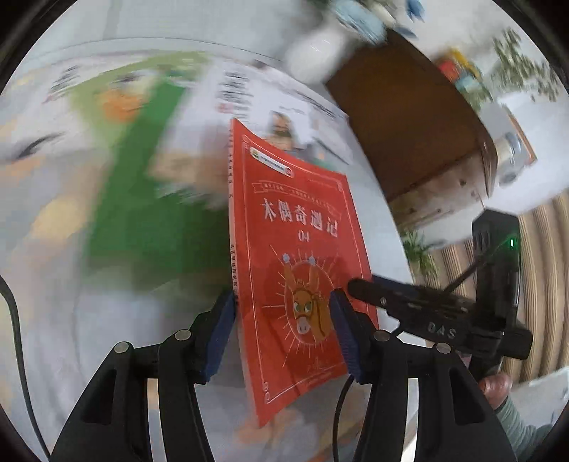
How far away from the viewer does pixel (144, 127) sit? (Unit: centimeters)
Approximately 14.6 centimeters.
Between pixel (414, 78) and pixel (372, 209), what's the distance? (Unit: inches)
Close to 10.7 inches.
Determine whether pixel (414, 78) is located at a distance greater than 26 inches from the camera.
Nope
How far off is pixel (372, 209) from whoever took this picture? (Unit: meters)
I'd say 0.331 meters.
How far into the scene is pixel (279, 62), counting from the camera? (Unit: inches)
The depth is 14.5 inches.
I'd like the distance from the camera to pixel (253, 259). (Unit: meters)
0.129 meters or so.
